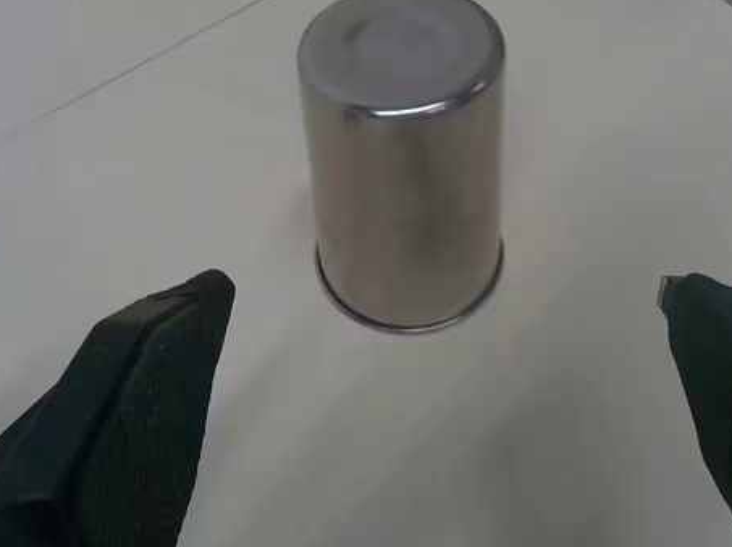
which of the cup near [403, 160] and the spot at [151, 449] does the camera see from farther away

I think the cup near [403, 160].

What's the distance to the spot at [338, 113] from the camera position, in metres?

0.138 m, roughly.

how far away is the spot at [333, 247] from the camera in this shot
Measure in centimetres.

Estimated at 18.2 cm.

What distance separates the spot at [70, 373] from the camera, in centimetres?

Its depth is about 7.1 cm.

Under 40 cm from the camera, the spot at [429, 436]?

Yes.

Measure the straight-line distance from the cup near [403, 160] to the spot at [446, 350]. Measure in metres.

They're about 0.070 m apart.

